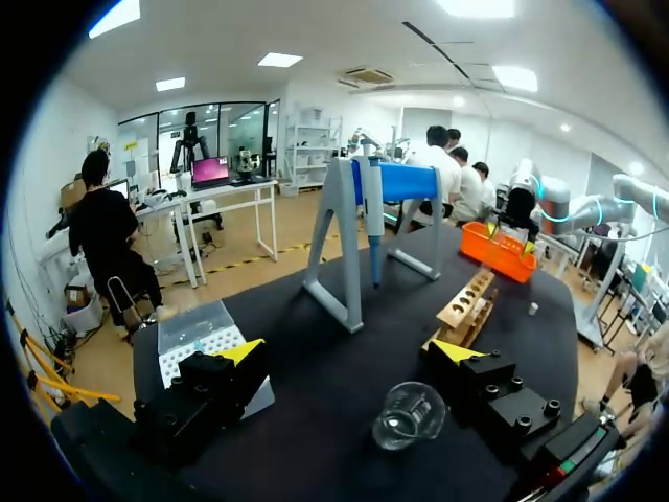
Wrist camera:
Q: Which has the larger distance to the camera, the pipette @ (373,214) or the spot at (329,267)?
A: spot at (329,267)
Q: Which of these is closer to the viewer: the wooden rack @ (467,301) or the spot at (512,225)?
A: wooden rack @ (467,301)
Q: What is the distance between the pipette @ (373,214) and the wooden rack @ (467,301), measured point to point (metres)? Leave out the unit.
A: 0.219
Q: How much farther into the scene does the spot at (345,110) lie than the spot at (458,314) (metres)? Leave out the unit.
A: 4.166
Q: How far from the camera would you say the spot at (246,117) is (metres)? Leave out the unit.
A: 4.317
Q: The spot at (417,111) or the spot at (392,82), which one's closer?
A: spot at (392,82)
